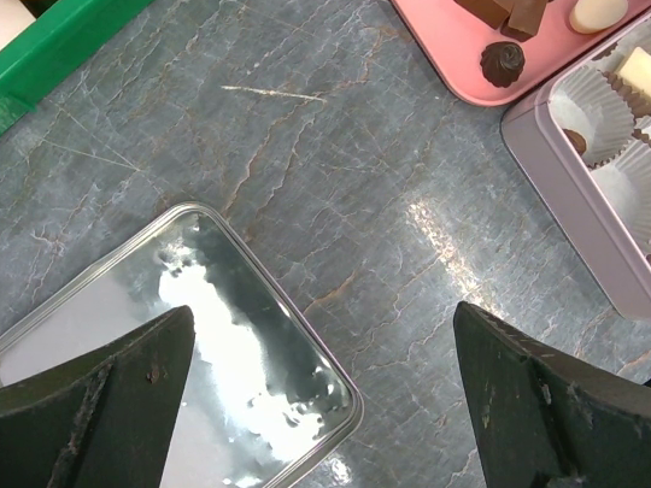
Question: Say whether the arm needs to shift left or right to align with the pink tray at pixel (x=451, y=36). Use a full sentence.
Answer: The pink tray at pixel (x=451, y=36) is positioned to the gripper's right.

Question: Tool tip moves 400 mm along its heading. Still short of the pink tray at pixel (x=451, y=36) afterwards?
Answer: No.

